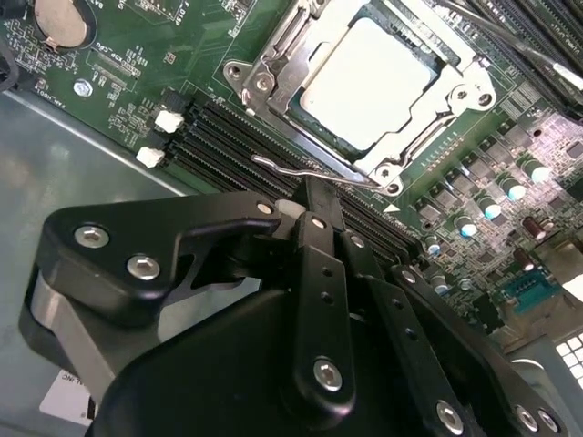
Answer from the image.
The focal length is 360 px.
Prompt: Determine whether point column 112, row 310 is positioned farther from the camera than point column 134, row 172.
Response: Nope

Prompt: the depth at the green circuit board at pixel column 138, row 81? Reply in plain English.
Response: The range from the camera to the green circuit board at pixel column 138, row 81 is 16.1 centimeters.

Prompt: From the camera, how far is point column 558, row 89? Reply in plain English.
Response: Point column 558, row 89 lies at roughly 15.2 centimeters from the camera.

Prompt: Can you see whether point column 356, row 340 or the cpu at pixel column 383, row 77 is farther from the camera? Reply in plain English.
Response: Comparing point column 356, row 340 with the cpu at pixel column 383, row 77, the object at greater depth is the cpu at pixel column 383, row 77.

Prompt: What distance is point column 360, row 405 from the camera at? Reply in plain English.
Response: The depth of point column 360, row 405 is 6.8 centimeters.

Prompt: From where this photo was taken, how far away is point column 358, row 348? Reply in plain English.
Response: Judging by eye, point column 358, row 348 is 8.4 centimeters from the camera.

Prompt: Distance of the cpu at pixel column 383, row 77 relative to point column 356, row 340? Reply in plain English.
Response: Measured point to point, point column 356, row 340 and the cpu at pixel column 383, row 77 are 10.8 centimeters apart.

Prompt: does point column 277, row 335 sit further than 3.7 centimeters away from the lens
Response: Yep

